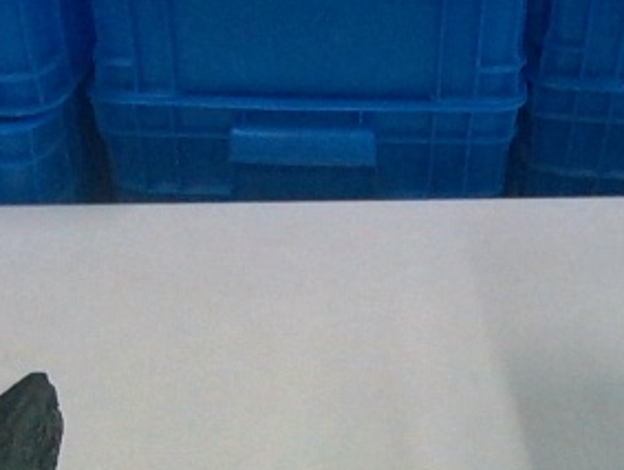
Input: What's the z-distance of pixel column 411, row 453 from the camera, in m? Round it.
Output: Roughly 0.42 m.
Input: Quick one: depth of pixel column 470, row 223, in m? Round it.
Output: Somewhere near 0.59 m.
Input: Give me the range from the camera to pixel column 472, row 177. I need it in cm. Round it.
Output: I'd say 66 cm.
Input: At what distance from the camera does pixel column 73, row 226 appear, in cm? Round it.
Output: 59 cm, roughly.
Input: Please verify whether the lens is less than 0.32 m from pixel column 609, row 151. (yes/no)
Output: no
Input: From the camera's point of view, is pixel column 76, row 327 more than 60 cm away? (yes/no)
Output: no
